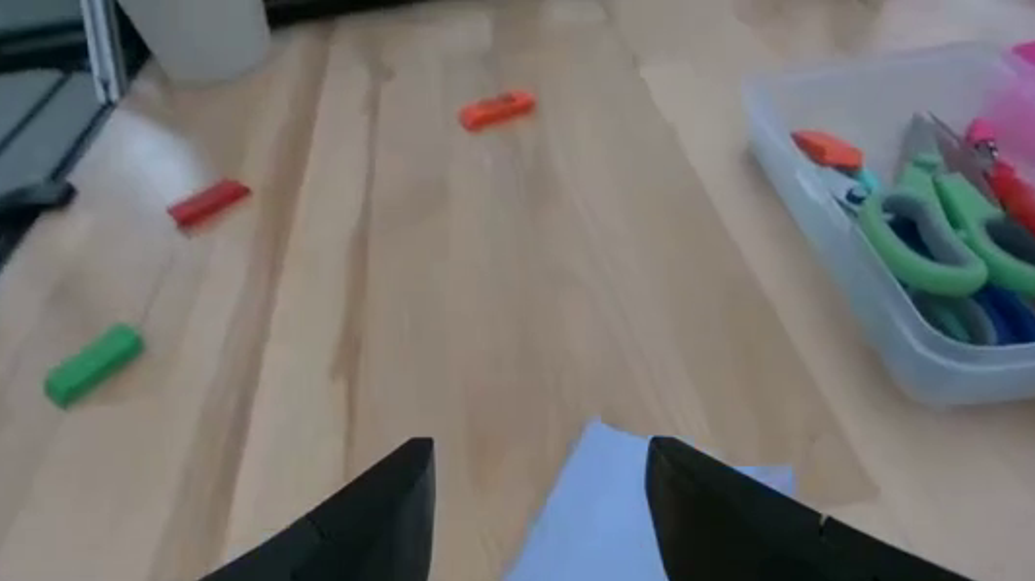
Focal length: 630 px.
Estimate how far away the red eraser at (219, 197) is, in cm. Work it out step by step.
Physical span ≈ 4.6 cm
Endpoints: (176, 219), (244, 185)
Apparent span = √((244 - 176)² + (219 - 185)²) = 76 px
Depth = focal length × physical span / apparent span = 630 × 4.6 / 76 = 38.1 cm
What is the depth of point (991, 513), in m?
0.202
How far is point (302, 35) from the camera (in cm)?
58.0
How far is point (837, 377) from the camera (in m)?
0.247
